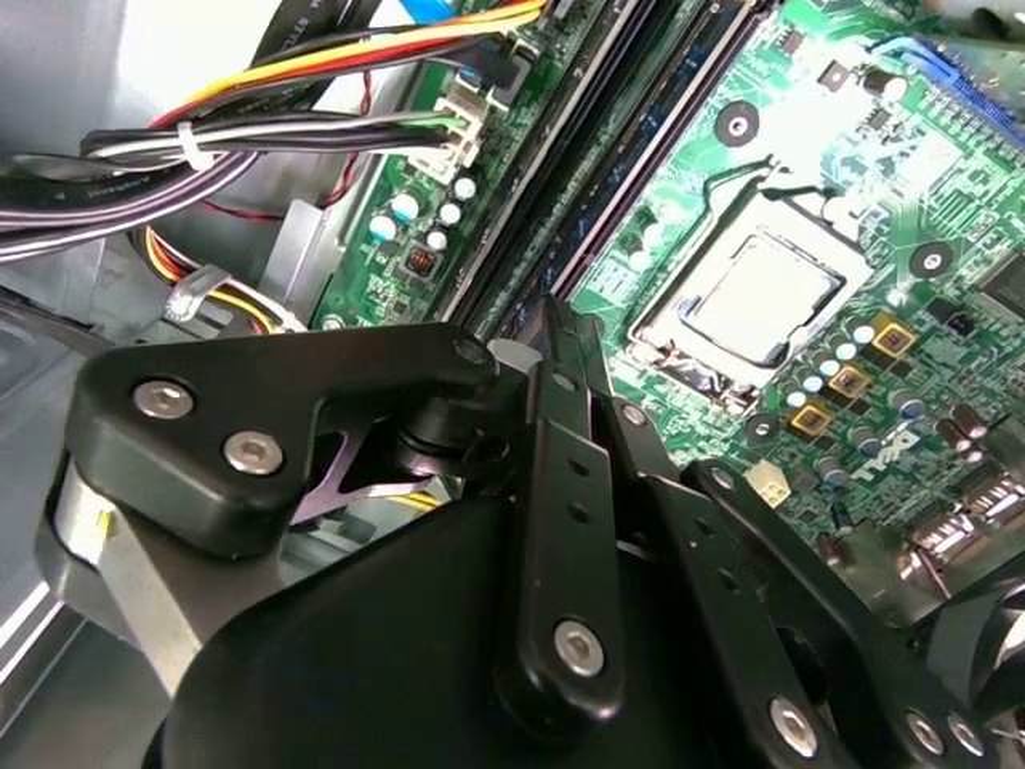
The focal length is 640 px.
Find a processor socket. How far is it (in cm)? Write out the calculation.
Pixel: (766, 271)
Edge pixels: (681, 249), (820, 329)
Size in pixels = √((820 − 681)² + (329 − 249)²) = 160 px
True size ≈ 5.2 cm
Distance from the camera = focal length × true size / size in pixels = 640 × 5.2 / 160 = 20.8 cm
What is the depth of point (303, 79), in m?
0.13
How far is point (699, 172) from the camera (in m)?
0.18
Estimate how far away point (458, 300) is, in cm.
18.9
